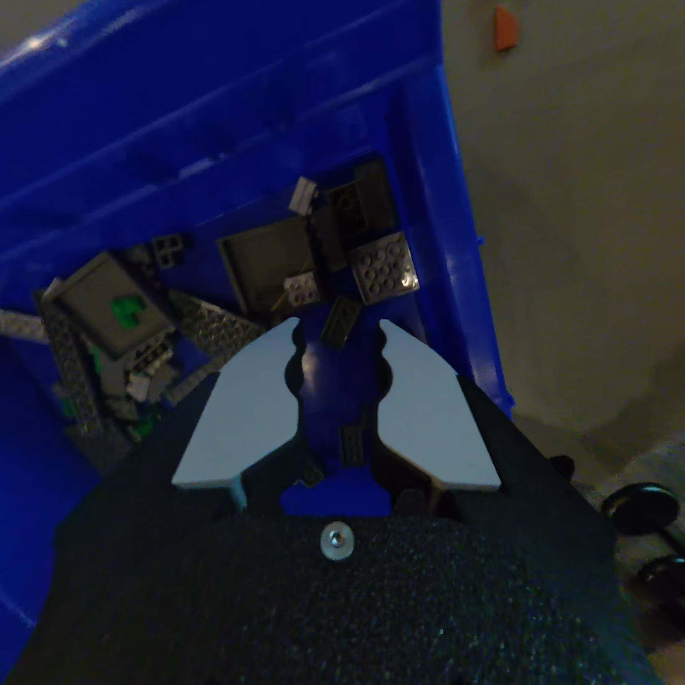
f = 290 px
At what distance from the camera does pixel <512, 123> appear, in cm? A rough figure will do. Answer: 14 cm
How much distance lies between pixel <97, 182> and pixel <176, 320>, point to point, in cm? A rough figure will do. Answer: 8 cm
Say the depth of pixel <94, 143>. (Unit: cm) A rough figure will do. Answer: 8 cm
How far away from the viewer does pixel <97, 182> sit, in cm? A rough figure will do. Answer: 9 cm
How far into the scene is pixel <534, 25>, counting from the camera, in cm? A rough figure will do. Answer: 12 cm
